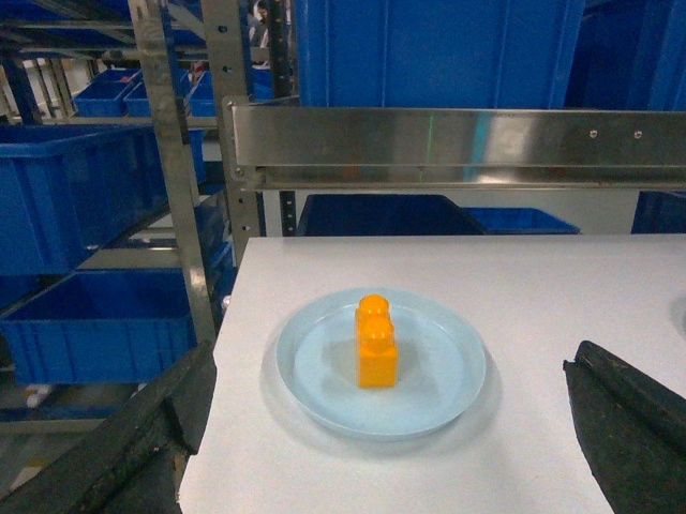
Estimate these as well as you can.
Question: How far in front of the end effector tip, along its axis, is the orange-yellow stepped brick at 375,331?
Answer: 191 millimeters

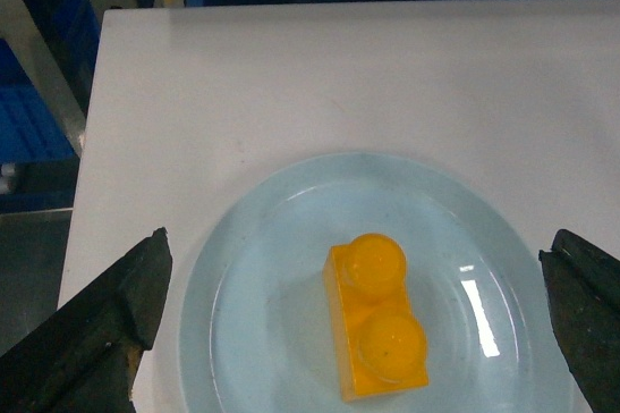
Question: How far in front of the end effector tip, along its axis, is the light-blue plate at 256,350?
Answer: 64 millimeters

